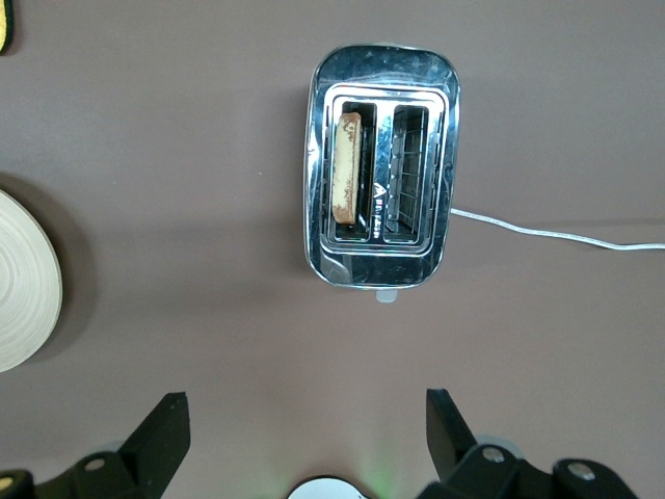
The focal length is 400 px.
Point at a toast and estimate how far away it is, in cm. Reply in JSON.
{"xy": [346, 172], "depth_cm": 41.8}
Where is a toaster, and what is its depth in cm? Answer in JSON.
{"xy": [416, 265], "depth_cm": 42.9}
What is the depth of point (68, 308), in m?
0.617
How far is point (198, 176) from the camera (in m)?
0.580
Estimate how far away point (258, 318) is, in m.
0.632
